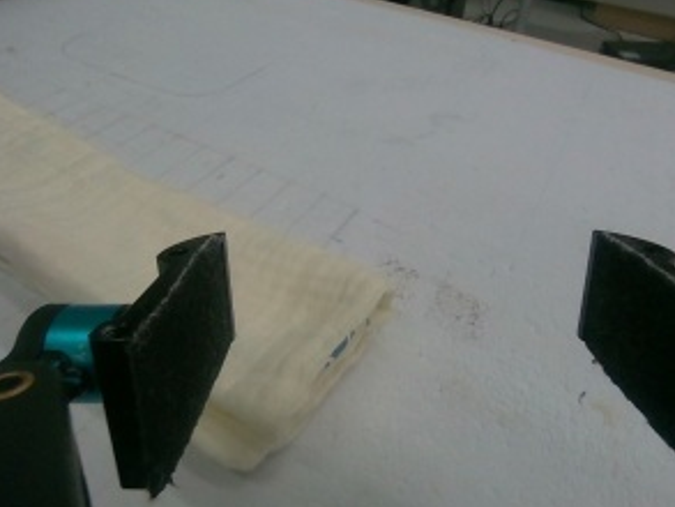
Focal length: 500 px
The spot at 660,464 — depth? In mm, please. No need to be exact. 160 mm.
Tell me how far it is between the spot at 549,70 and the spot at 577,240. In mm, please. No need to be exact. 195 mm.
Estimate how far from the lens the spot at 367,72 is. In mm, please. No need to be exact. 352 mm.
Do you think the spot at 362,360 or the spot at 549,70 is closer to the camera? The spot at 362,360.
When you look at this photo, can you tell me which of the two, the spot at 577,240 or the spot at 397,344, is positioned farther away from the camera that took it? The spot at 577,240.
